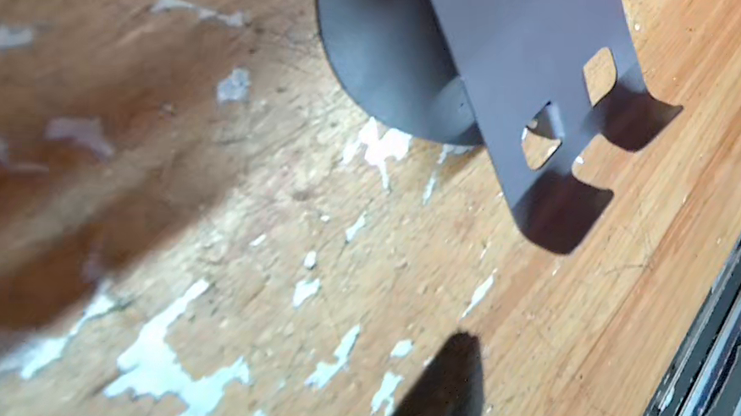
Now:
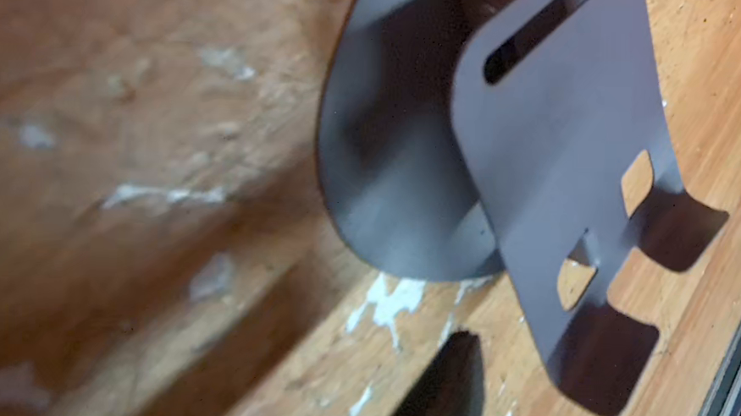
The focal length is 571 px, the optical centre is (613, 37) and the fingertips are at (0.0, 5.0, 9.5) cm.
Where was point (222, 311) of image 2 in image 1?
[242, 117]
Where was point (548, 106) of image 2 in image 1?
out of view
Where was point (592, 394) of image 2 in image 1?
[556, 236]
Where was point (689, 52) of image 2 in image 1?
out of view
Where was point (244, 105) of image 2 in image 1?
out of view
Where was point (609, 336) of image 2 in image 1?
[572, 197]
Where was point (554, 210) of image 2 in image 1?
[516, 74]
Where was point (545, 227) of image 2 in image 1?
[508, 87]
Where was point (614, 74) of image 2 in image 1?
out of view
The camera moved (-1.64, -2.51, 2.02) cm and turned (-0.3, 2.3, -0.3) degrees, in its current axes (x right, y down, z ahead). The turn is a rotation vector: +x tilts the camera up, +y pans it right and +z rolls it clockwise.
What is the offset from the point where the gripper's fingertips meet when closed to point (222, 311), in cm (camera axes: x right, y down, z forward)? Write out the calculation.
Same point in image 1: (242, 117)
Lens distortion: small
With the camera's turn undone = (242, 117) rotated by (0.3, -2.3, 0.3) degrees = (208, 114)
Parallax in y = 114 − 311 = -197 px
Pixels from centre = 114 − 37 = 77 px
Depth = (focal length × move down − pixels from centre × move ahead) ÷ parallax = (571 × (-2.51) − 77 × 2.02) ÷ (-197) = (-1433.21 − 155.54) ÷ (-197) = -1588.75 ÷ (-197) = 8.1 cm
Right of the camera ≈ -5.6 cm
Down from the camera ≈ 3.7 cm
Offset = (right, down, depth) − fingertips = (-5.6, 3.7, 8.1) − (0.0, 5.0, 9.5) = (-5.6, -1.3, -1.4) cm
Would closing now pinch that exact spot? no
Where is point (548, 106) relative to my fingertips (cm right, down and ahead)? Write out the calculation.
Same point in image 1: out of view, so can't triangulate
Depth ≈ 10.8 cm
Right of the camera = (x − centre x) × depth ÷ focal length = (548 − 613) × 10.8 ÷ 571 = -1.2 cm
Down from the camera = (y − centre y) × depth ÷ focal length = (106 − 37) × 10.8 ÷ 571 = 1.3 cm
Offset = (right, down, depth) − fingertips = (-1.2, 1.3, 10.8) − (0.0, 5.0, 9.5) = (-1.2, -3.7, 1.3) cm
Would closing now pinch that exact spot? no
